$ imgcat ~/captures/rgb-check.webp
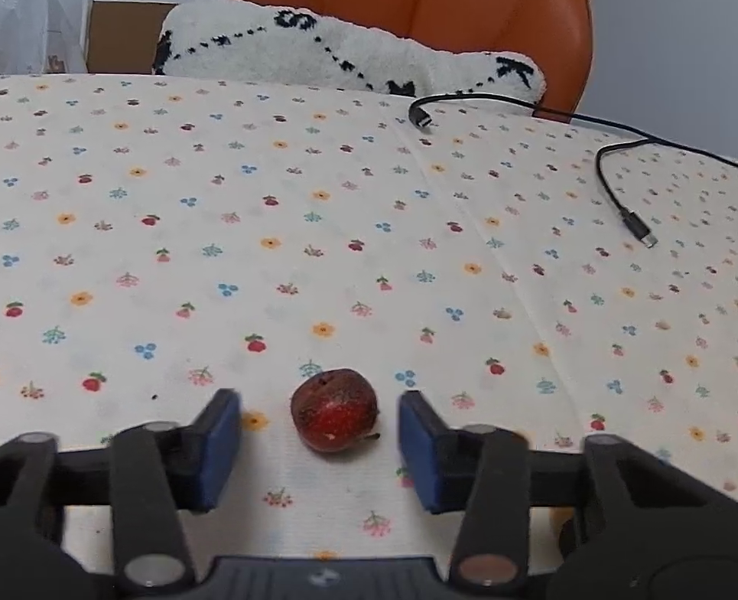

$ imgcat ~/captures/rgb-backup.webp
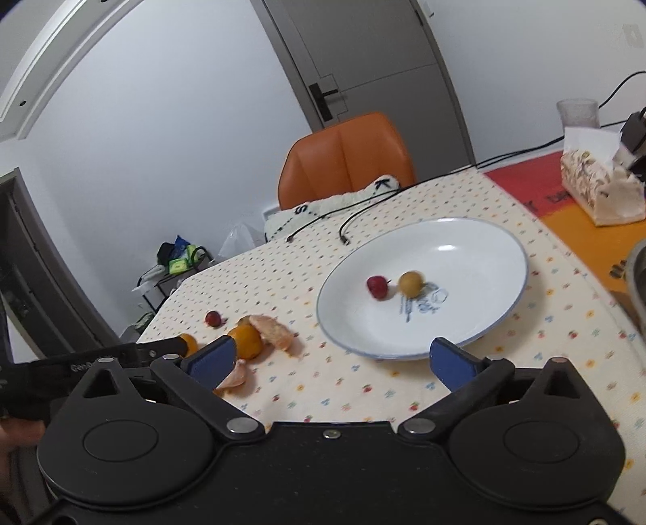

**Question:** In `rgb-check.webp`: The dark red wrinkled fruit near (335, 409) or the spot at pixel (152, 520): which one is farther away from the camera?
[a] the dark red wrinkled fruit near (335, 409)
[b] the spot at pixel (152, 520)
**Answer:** a

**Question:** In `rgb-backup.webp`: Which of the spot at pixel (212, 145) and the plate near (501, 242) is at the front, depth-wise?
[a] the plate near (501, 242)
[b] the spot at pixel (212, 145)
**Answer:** a

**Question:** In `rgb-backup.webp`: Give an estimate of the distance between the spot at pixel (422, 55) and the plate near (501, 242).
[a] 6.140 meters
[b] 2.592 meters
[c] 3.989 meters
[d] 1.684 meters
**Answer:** d

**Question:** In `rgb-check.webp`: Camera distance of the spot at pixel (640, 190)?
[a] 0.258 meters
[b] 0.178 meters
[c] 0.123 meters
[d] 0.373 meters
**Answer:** d

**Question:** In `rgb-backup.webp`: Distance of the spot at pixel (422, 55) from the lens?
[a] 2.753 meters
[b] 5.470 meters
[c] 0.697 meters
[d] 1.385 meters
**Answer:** d

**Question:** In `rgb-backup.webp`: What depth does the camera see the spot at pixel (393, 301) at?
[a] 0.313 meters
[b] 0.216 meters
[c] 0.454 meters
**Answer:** a

